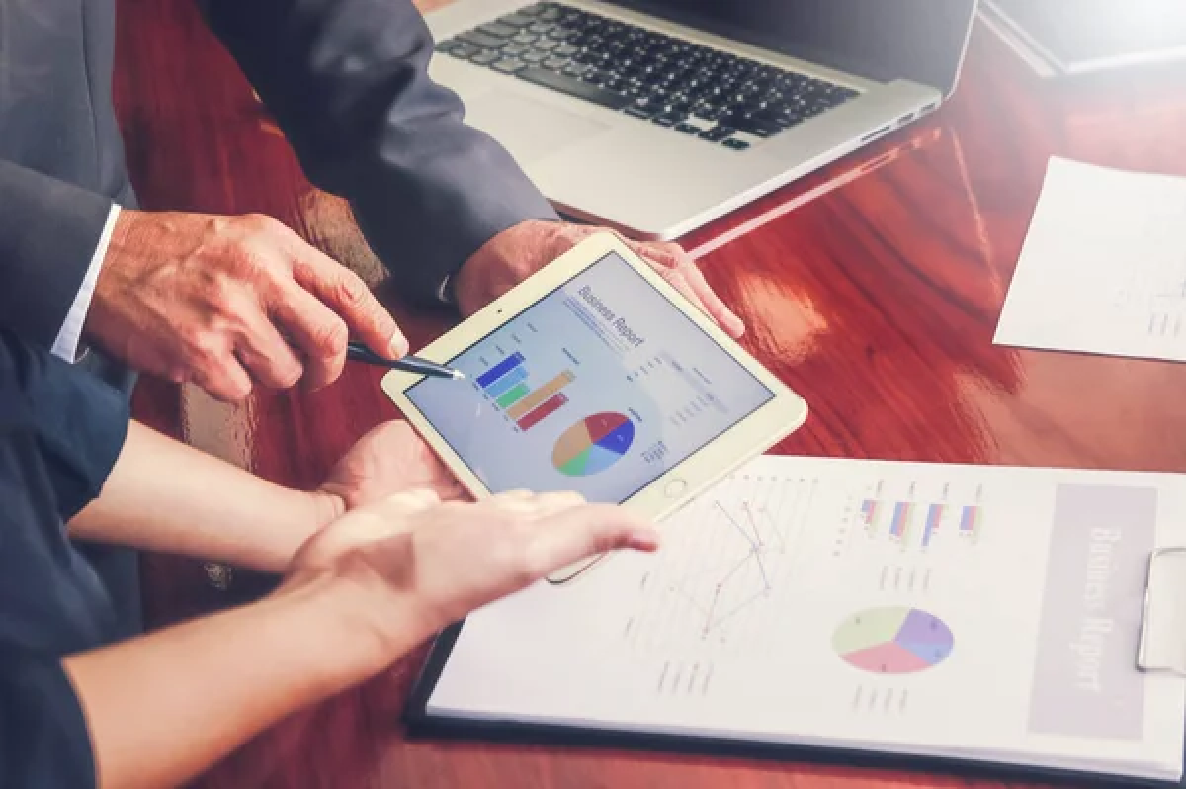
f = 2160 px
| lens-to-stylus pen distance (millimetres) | 1041 |
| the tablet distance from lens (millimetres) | 1011 |
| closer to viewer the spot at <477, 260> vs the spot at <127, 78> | spot at <477, 260> |
